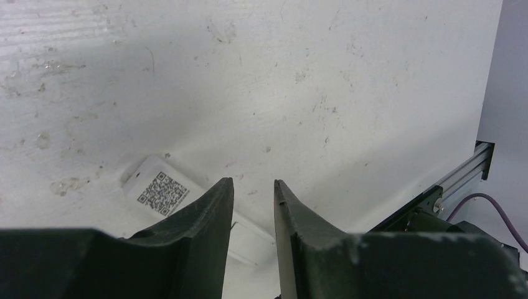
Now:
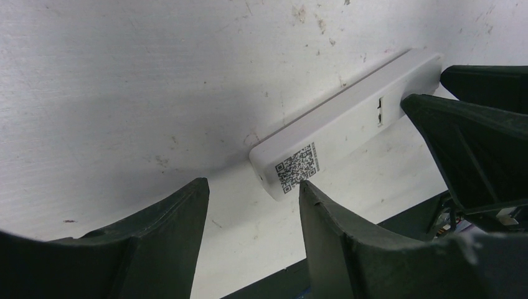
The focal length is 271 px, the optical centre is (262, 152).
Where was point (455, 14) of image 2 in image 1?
[286, 117]
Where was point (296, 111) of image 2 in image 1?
hidden
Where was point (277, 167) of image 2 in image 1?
moved
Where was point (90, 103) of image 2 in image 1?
out of view
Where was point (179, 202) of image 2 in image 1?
on the gripper
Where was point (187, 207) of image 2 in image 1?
on the gripper
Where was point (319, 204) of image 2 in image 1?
on the gripper
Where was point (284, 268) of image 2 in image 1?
out of view
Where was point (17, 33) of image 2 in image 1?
out of view
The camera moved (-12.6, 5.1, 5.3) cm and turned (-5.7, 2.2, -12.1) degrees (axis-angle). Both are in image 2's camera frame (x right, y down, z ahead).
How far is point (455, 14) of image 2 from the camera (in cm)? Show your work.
Same point in image 1: (286, 117)
Lens distortion: small
With the camera's turn undone = (286, 117) rotated by (5.7, -2.2, 12.1) degrees = (286, 94)
Disparity in x = 286 − 455 = -169 px
Pixels from centre = 286 − 262 = 24 px
Depth = (focal length × move right − pixels from centre × move ahead) / disparity = (271 × (-12.6) − 24 × 5.3) / (-169) = (-3414.6 − 127.2) / (-169) = -3541.8 / (-169) = 21.0 cm
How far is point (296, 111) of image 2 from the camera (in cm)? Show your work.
Same point in image 1: hidden, so can't triangulate
Depth by eye ≈ 17.0 cm
